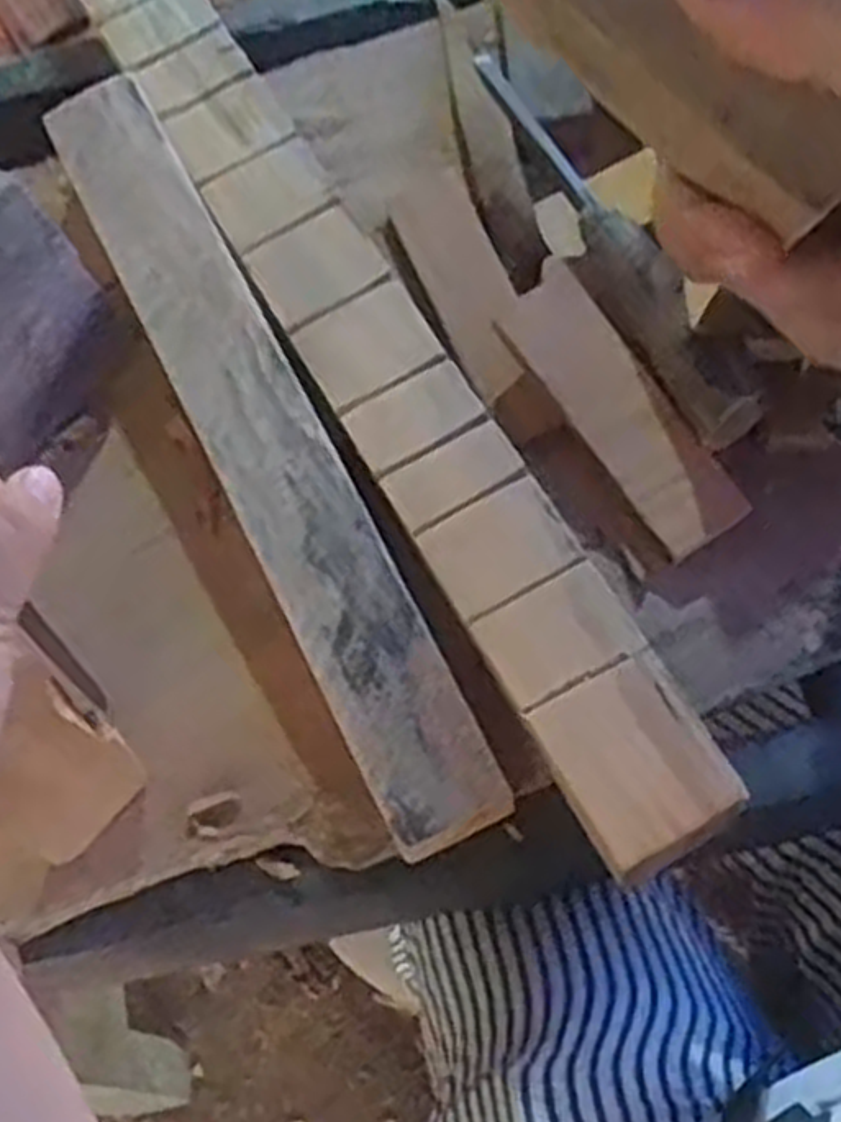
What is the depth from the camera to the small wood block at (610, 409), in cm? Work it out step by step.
Opposite edges: (527, 294), (715, 538)
Real size across the view ≈ 13.6 cm
Apparent size = sqrt((715 - 527)^2 + (538 - 294)^2) = 308 px
Focal length ≈ 1180 px
Depth = focal length * real size / apparent size = 1180 * 13.6 / 308 = 52.1 cm
